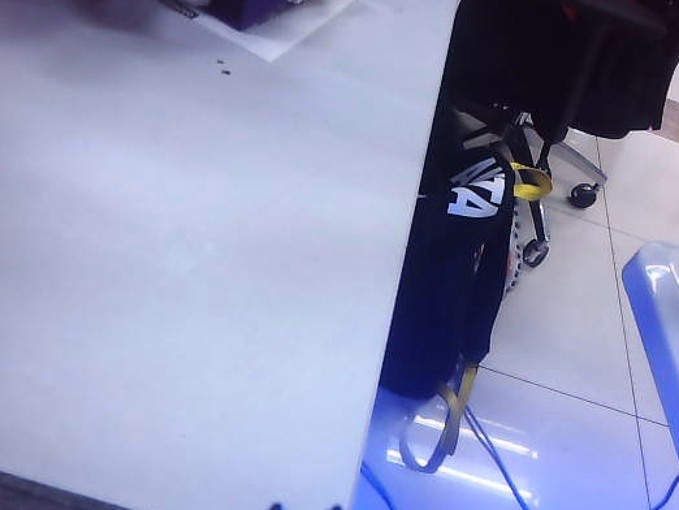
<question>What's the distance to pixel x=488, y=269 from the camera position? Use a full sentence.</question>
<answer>The depth of pixel x=488, y=269 is 104.5cm.</answer>
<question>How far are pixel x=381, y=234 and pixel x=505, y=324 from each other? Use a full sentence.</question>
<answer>The direct distance between pixel x=381, y=234 and pixel x=505, y=324 works out to 109.6cm.</answer>
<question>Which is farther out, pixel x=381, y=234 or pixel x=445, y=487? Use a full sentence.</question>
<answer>Between pixel x=381, y=234 and pixel x=445, y=487, the more distant from the lens is pixel x=445, y=487.</answer>
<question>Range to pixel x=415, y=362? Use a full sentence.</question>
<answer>Pixel x=415, y=362 is at a depth of 107.1cm.</answer>
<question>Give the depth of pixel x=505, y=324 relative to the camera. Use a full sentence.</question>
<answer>The range from the camera to pixel x=505, y=324 is 136.4cm.</answer>
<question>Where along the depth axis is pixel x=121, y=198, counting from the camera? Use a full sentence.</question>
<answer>Seen from the camera, pixel x=121, y=198 lies at a depth of 31.4cm.</answer>
